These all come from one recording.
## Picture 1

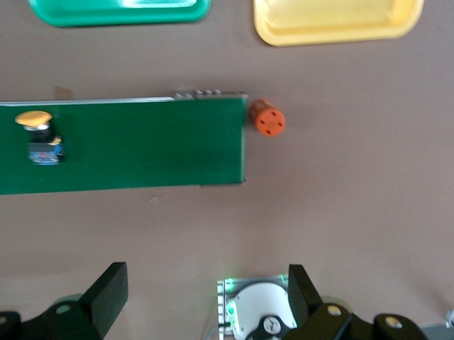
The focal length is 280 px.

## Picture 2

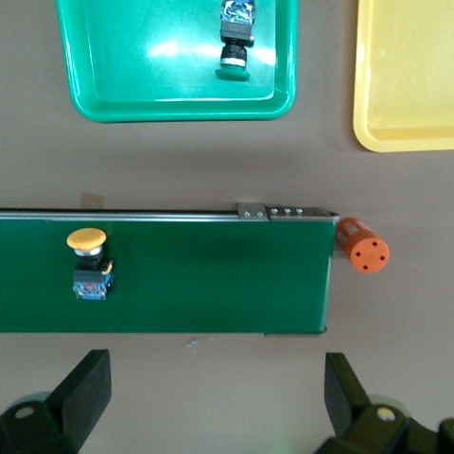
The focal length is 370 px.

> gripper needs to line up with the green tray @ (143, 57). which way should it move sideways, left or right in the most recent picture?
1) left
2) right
1) left
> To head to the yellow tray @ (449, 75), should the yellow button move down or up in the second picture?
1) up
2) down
1) up
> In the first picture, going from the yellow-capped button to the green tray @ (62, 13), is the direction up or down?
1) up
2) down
1) up
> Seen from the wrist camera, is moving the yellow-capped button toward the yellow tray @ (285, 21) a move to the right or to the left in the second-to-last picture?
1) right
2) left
1) right
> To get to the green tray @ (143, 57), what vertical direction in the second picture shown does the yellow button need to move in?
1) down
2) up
2) up
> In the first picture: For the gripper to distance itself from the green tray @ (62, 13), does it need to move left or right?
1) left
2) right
2) right
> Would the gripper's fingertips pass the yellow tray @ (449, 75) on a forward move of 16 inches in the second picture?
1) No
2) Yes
2) Yes
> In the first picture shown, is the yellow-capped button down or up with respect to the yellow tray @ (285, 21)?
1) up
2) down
2) down
